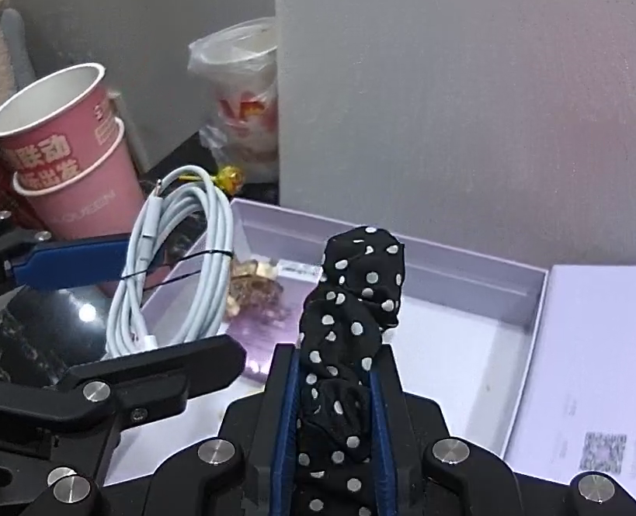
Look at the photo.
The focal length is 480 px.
> With the black polka-dot scrunchie at pixel (x=351, y=347) as zero, what's the depth of the box at pixel (x=467, y=331)? Report lengths in millimetres. Roughly is fine. Return JSON.
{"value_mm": 184}
> With the point at (x=454, y=80) as zero, what's the depth of the point at (x=213, y=161)? Report lengths in millimetres. Roughly is fine. Return JSON.
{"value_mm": 232}
> With the point at (x=418, y=379) as zero, what's the depth of the point at (x=295, y=228)? Report lengths in millimetres. Roughly is fine. Return JSON.
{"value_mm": 49}
> With the point at (x=158, y=496) as zero, what's the depth of the point at (x=372, y=132)? Report lengths in millimetres. Roughly is fine. Return JSON.
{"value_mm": 239}
> What is the depth value of the point at (x=507, y=377)? Report lengths in millimetres. Roughly is fine. Return JSON.
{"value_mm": 267}
> From the point at (x=418, y=379), how far is the point at (x=213, y=161)? Report lengths in millimetres. Roughly is fine. Return JSON.
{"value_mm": 312}
> Tell me the distance between the box at pixel (x=467, y=331) and the black polka-dot scrunchie at pixel (x=351, y=347). Report lengths in millimetres. Roughly is fine. Return JSON.
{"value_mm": 206}
